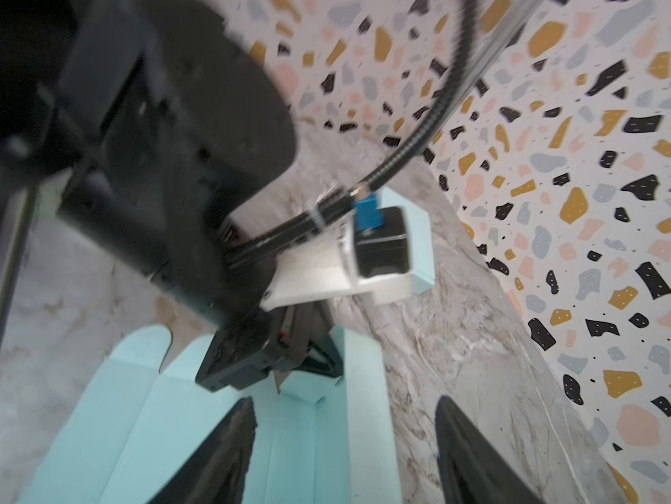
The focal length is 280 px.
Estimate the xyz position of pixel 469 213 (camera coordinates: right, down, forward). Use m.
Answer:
(0.334, -0.089, 0.692)

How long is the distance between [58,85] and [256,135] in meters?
0.072

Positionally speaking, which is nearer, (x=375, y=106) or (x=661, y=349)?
(x=661, y=349)

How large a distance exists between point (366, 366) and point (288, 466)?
0.121 metres

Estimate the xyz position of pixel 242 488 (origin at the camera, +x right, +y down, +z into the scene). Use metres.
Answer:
(-0.027, 0.064, 0.085)

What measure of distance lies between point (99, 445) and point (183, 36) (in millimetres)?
251

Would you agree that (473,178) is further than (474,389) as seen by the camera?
Yes

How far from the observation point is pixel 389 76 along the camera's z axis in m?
0.628

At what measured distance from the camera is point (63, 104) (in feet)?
0.367

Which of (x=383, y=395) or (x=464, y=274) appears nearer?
(x=383, y=395)

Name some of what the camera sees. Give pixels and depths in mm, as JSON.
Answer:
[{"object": "raised wall", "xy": [364, 415], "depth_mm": 183}]

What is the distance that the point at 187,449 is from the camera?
0.226 metres

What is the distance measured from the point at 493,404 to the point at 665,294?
327 mm

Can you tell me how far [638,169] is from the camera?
448 mm

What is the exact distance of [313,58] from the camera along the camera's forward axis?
0.553 metres

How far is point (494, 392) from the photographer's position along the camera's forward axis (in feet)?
1.345

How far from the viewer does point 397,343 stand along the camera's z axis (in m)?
0.377

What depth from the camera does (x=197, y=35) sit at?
105 millimetres
